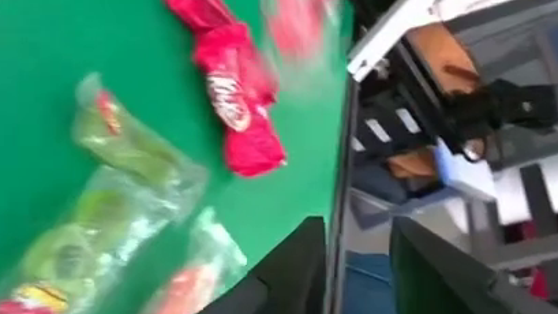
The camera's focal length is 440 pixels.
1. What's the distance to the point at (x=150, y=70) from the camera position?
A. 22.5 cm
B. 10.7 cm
A
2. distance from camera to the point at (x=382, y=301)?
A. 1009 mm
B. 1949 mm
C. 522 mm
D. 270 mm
C
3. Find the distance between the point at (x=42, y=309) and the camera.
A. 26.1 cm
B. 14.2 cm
B
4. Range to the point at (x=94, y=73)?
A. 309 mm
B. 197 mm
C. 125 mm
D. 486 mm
B
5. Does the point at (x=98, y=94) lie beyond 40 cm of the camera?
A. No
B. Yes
A
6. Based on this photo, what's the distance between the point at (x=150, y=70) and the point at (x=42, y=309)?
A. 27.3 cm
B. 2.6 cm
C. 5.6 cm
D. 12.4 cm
D
